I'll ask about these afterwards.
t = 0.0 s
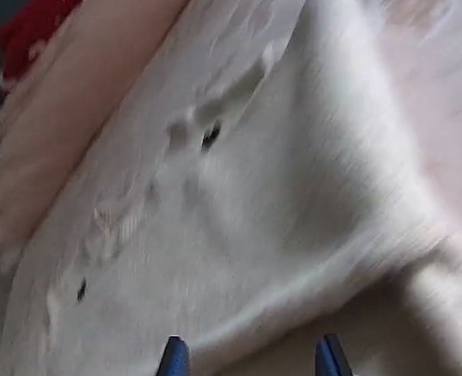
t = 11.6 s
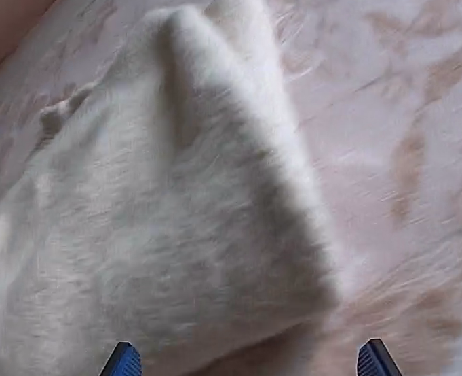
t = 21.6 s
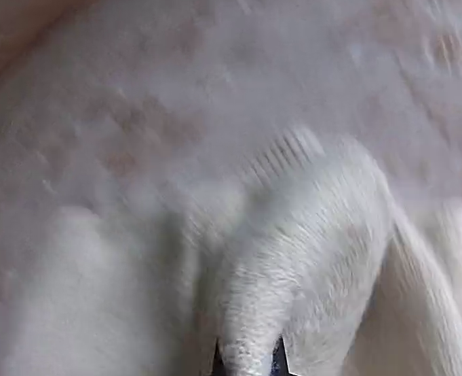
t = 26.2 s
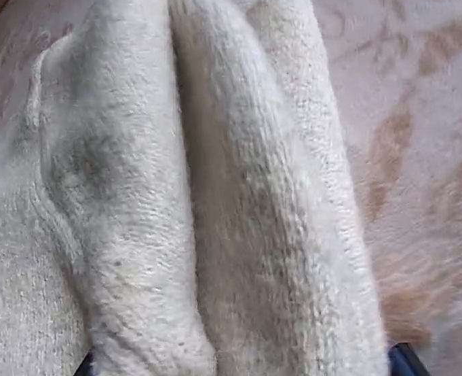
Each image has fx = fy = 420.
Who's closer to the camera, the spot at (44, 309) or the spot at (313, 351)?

The spot at (313, 351).

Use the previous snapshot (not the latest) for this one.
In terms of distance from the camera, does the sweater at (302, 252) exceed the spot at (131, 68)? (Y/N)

N.

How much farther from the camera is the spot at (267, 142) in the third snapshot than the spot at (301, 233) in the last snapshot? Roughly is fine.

0.18 metres.

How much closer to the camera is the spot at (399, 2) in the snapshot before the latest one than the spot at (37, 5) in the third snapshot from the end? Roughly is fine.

0.55 metres.

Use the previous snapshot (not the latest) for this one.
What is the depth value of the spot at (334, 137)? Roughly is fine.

Around 0.25 metres.

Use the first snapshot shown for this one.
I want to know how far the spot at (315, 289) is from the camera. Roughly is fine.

Around 0.15 metres.

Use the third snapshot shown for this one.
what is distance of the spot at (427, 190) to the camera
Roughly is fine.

Around 0.20 metres.

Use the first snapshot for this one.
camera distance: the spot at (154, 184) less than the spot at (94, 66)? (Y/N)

Y.

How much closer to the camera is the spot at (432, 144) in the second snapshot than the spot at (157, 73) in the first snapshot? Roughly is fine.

0.48 metres.

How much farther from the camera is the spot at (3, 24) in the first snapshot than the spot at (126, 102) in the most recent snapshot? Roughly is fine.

1.31 metres.

